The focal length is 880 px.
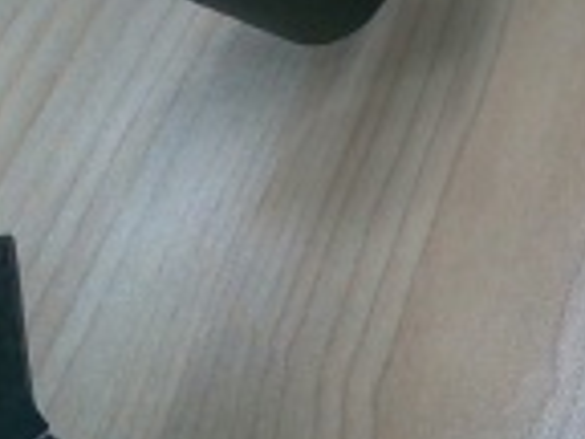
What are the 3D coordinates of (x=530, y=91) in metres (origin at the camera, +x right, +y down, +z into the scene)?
(0.038, -0.020, 0.138)

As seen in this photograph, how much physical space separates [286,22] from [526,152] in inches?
1.67

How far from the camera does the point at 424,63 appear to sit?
0.142 meters

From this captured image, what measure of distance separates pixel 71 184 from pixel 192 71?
2.7 centimetres

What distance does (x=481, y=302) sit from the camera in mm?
122

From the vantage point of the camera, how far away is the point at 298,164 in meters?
0.135

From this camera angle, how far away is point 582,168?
0.131 m

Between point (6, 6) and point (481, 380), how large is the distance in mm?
101

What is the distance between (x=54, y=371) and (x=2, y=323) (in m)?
0.045

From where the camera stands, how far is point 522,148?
0.437ft

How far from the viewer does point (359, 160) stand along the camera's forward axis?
0.135m

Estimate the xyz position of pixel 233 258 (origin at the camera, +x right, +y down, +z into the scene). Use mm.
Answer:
(-8, 6, 129)

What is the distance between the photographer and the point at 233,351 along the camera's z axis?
12.2cm

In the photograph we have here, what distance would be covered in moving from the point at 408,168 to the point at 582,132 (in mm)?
28

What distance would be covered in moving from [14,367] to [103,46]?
80 millimetres

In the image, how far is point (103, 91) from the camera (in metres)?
0.145

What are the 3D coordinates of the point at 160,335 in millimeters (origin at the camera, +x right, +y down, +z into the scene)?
(-18, 16, 124)

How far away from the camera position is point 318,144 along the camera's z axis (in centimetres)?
13.7
